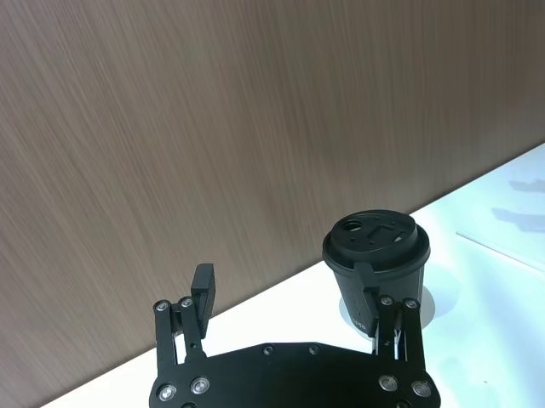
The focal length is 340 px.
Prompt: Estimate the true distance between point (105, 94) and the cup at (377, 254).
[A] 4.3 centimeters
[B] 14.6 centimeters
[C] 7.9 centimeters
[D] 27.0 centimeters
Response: D

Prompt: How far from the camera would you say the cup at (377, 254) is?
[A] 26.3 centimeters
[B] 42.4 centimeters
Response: A

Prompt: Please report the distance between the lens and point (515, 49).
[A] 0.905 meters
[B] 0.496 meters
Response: B

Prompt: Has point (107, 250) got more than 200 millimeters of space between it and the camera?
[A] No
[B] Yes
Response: B

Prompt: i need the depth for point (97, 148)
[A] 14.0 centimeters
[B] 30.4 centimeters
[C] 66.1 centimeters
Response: B

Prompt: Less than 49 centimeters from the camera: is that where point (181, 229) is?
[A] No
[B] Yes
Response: B

